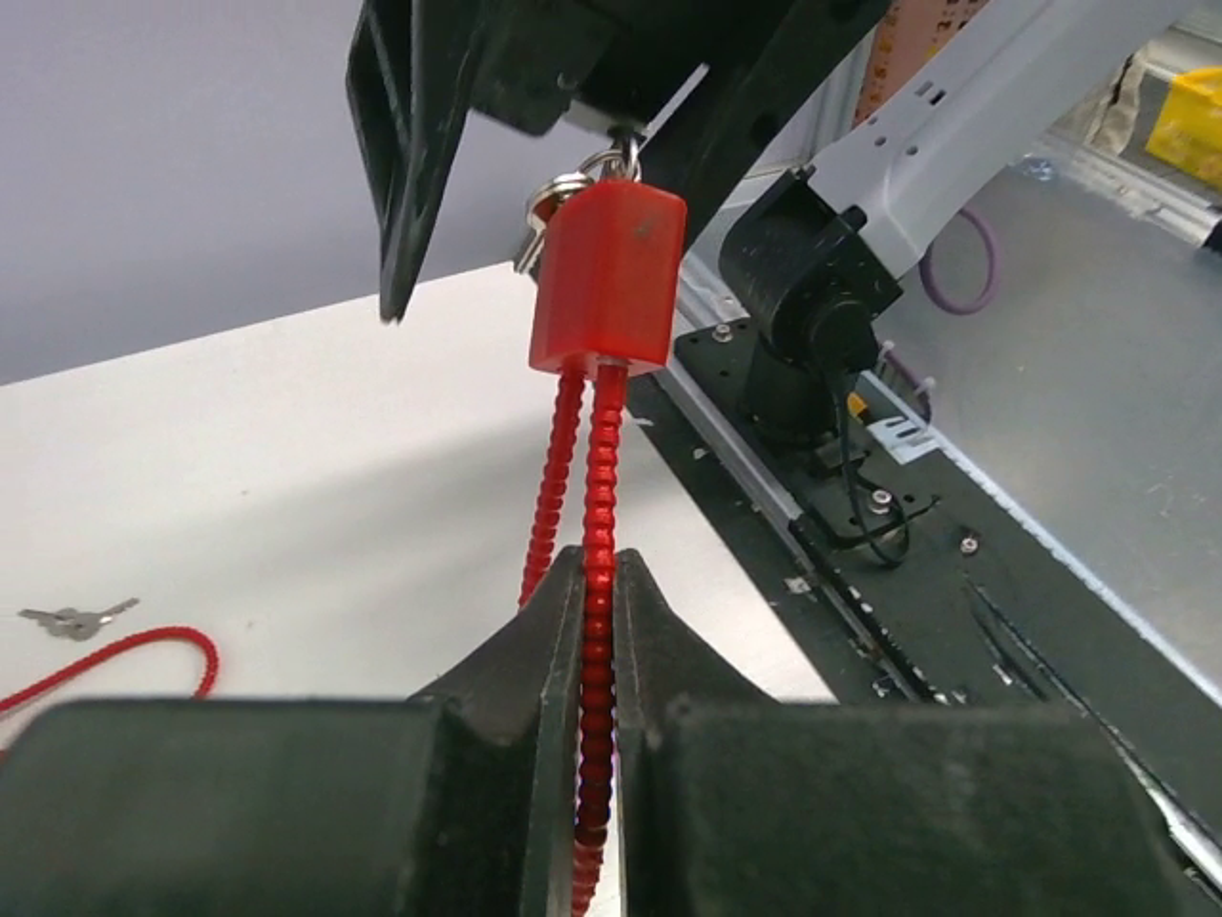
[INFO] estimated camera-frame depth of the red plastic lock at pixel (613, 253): 12.4cm
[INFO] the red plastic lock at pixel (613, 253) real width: 2.5cm
